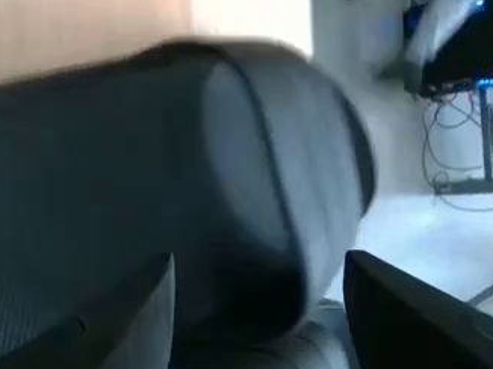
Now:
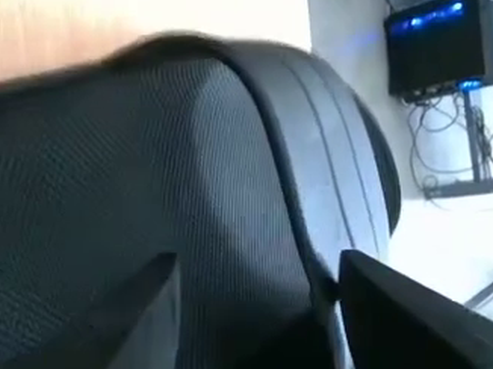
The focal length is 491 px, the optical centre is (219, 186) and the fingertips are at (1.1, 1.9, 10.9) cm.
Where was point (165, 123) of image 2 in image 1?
[177, 115]
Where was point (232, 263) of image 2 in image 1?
[229, 232]
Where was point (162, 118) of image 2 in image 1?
[175, 111]
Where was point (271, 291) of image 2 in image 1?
[260, 253]
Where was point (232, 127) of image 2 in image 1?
[231, 122]
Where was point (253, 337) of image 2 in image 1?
[243, 283]
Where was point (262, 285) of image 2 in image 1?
[253, 248]
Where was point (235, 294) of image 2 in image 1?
[231, 251]
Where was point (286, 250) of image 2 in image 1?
[274, 227]
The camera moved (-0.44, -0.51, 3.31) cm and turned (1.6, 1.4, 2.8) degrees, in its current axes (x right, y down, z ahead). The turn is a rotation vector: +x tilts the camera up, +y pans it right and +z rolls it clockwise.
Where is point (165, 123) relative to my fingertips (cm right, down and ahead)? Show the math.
Match in image 1: (177, 115)
Lens distortion: small
Corrected for the turn = (177, 115) rotated by (-1.6, -1.4, -2.8) degrees = (162, 131)
Parallax in y = 131 - 123 = 8 px, too small to triangulate
Depth ≈ 12.3 cm
Right of the camera = (x - centre x) * depth / focal length = (165 - 219) * 12.3 / 491 = -1.4 cm
Down from the camera = (y - centre y) * depth / focal length = (123 - 186) * 12.3 / 491 = -1.6 cm
From the fingertips = (right, down, depth) - fingertips = (-1.4, -1.6, 12.3) - (1.1, 1.9, 10.9) = (-2.5, -3.5, 1.4) cm
Between the fingers? no
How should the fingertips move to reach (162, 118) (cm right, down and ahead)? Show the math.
Match in image 1: (175, 111)
Lens distortion: small
Corrected for the turn = (175, 111) rotated by (-1.6, -1.4, -2.8) degrees = (160, 127)
Parallax in y = 127 - 118 = 9 px, too small to triangulate
Depth ≈ 12.3 cm
Right of the camera = (x - centre x) * depth / focal length = (162 - 219) * 12.3 / 491 = -1.4 cm
Down from the camera = (y - centre y) * depth / focal length = (118 - 186) * 12.3 / 491 = -1.7 cm
From the fingertips = (right, down, depth) - fingertips = (-1.4, -1.7, 12.3) - (1.1, 1.9, 10.9) = (-2.5, -3.6, 1.4) cm
Between the fingers? no
